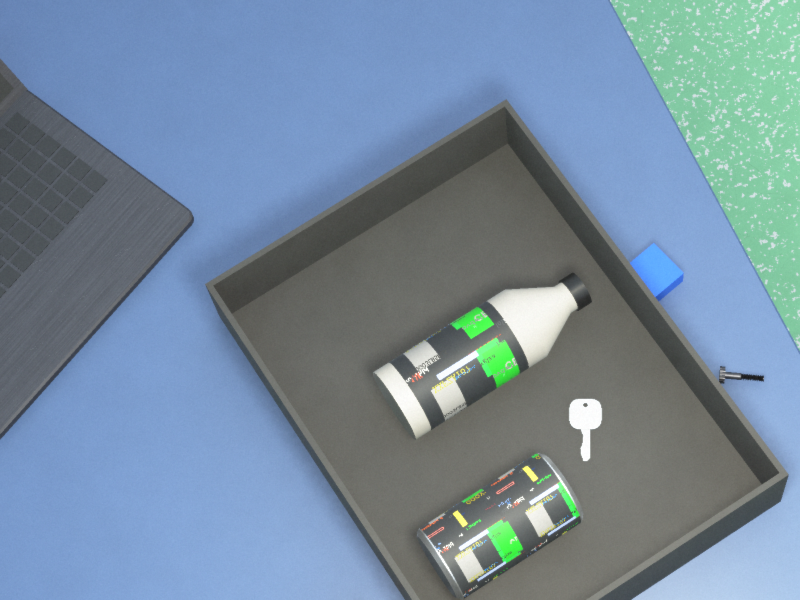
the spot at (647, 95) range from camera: 187 centimeters
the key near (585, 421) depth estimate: 176 centimeters
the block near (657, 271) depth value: 179 centimeters
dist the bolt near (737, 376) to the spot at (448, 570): 30 centimeters
